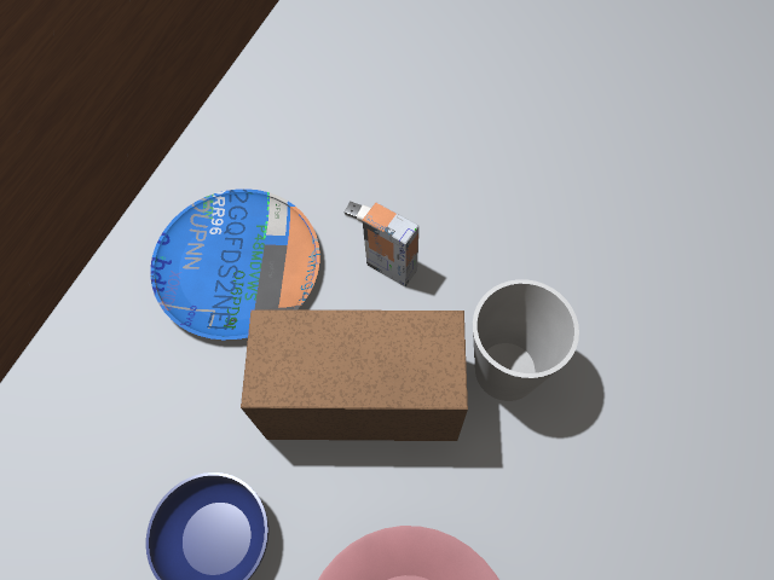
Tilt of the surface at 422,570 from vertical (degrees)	61
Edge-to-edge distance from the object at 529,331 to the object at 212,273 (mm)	138
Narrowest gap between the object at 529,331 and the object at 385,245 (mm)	72
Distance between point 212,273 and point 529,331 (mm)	259
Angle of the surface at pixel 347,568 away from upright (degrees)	76
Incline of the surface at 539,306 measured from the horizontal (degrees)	83
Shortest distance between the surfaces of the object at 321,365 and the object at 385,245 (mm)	58
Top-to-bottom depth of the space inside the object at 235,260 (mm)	9
